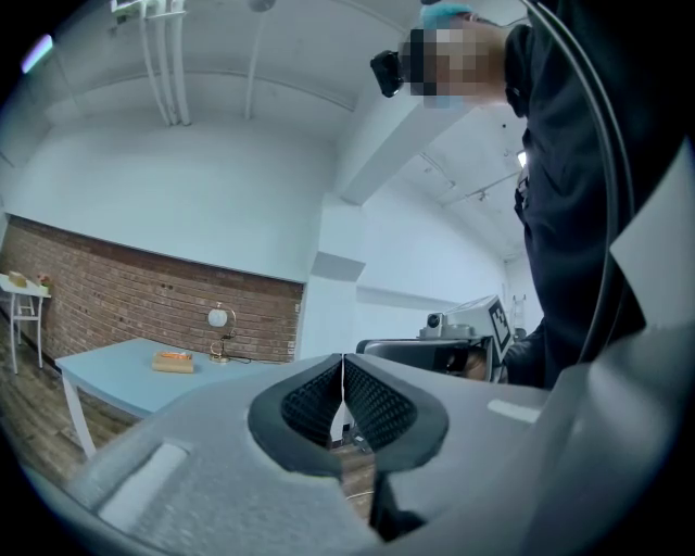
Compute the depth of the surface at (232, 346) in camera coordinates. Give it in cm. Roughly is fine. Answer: 107 centimetres
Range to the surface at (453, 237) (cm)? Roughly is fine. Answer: 249 centimetres
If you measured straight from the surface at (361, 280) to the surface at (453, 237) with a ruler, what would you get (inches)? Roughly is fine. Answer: 82 inches
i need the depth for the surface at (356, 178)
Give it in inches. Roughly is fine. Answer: 43 inches
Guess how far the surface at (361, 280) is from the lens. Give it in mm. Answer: 1541 millimetres
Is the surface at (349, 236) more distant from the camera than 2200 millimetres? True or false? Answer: False
